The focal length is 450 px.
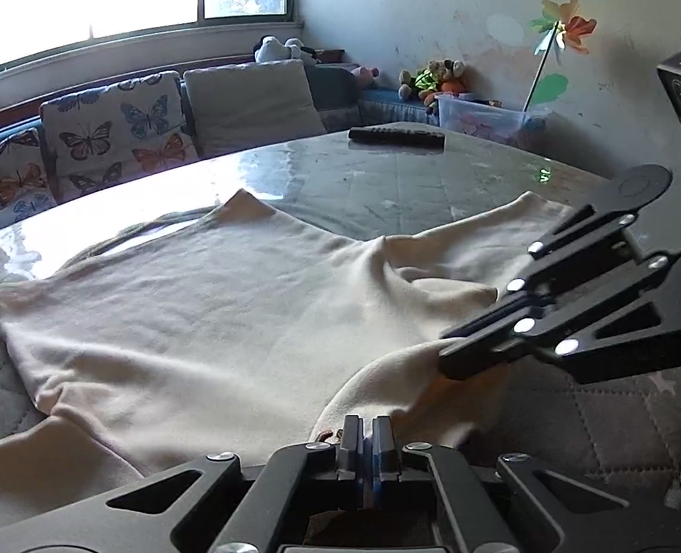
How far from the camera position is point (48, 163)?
1.42 metres

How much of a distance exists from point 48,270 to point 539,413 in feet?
1.39

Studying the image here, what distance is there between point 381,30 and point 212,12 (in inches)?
43.68

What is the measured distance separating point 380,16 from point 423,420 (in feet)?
8.13

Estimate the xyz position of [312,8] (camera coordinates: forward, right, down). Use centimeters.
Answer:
(254.3, -20.4, -176.6)

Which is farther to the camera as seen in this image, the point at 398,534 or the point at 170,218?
the point at 170,218

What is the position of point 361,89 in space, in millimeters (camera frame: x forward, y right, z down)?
(2230, 99, -997)

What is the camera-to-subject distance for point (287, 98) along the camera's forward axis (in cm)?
193.2

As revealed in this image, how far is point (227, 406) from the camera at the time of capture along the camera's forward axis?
21.8cm

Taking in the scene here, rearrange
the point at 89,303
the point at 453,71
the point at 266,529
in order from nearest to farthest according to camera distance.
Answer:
the point at 266,529 → the point at 89,303 → the point at 453,71

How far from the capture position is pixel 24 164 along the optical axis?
1.34 meters

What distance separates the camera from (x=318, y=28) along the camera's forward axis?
2.58 m

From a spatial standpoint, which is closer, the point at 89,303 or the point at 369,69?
the point at 89,303

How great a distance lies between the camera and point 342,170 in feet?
1.90

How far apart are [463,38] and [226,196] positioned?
1.80m

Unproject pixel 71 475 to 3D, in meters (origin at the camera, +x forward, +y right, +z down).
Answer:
(0.171, -0.132, 0.092)

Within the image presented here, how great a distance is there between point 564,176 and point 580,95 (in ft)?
3.79

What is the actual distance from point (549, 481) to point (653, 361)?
0.08m

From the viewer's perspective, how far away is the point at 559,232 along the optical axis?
0.20m

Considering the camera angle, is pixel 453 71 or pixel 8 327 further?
pixel 453 71

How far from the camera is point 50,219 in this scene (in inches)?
19.04

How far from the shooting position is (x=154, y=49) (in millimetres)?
2189

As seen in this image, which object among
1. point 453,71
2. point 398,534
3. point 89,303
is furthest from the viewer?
point 453,71
